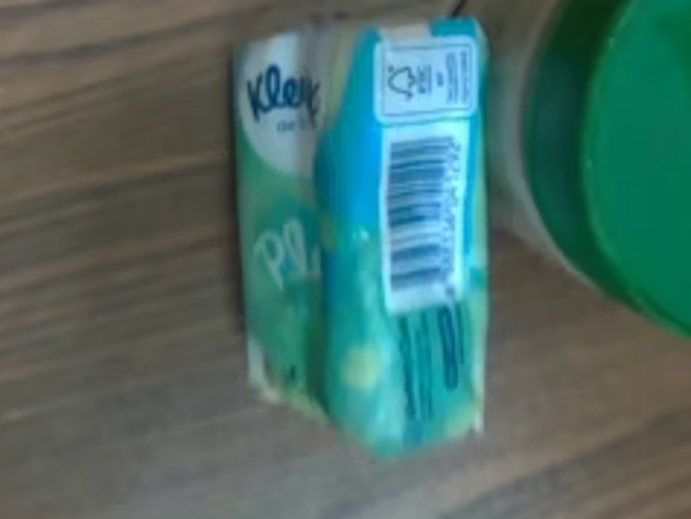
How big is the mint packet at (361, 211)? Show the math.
True size ≈ 7.1 cm
Edges: (359, 28), (364, 442)
Size in pixels = √((364 − 359)² + (442 − 28)²) = 414 px
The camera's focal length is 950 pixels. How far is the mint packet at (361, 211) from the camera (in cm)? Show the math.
Depth = focal length × true size ÷ size in pixels = 950 × 7.1 ÷ 414 = 16.3 cm
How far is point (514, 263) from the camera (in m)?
0.217
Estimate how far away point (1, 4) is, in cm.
19.2
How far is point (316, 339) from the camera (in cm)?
17.9
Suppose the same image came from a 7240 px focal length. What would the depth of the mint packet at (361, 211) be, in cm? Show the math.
Depth = focal length × true size ÷ size in pixels = 7240 × 7.1 ÷ 414 = 124.2 cm
